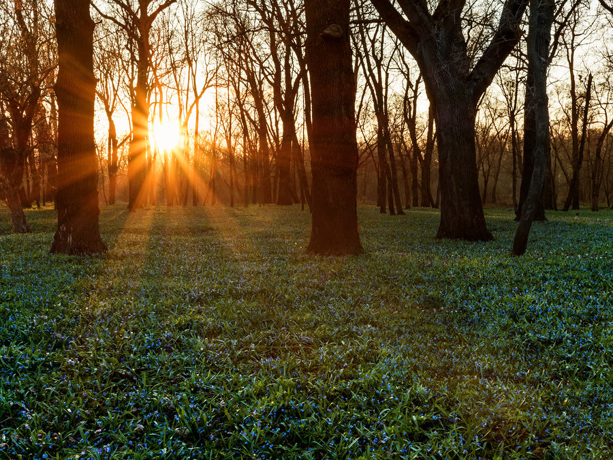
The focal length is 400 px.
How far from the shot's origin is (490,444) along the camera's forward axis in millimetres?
2922

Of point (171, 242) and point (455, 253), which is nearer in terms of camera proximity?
point (455, 253)

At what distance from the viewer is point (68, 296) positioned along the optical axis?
20.2 ft

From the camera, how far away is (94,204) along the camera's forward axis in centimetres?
1056

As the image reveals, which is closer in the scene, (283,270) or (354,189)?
(283,270)

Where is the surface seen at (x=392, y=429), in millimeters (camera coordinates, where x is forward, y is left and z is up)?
(2945, -641, -1479)

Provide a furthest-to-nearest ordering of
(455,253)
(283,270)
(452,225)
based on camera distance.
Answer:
(452,225)
(455,253)
(283,270)

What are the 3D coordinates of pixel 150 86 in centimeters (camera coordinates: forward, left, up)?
(3229, 1241, 1149)

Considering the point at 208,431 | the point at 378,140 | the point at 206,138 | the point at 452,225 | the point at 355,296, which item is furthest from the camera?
the point at 206,138

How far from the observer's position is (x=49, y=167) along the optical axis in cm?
2103

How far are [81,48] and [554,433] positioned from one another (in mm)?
12135

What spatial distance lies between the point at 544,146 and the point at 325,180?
192 inches

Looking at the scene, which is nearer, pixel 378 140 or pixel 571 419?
pixel 571 419

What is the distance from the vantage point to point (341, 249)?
9.87 meters

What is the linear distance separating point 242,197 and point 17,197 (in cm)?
5769

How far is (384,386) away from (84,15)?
1142 cm

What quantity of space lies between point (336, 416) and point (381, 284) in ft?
13.3

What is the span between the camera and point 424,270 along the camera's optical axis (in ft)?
26.1

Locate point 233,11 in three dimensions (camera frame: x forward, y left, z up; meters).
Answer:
(16.91, 3.04, 9.18)

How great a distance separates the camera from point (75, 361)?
4035mm

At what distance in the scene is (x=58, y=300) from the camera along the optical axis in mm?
5973

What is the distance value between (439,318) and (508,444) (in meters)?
2.52

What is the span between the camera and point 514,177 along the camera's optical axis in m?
29.9
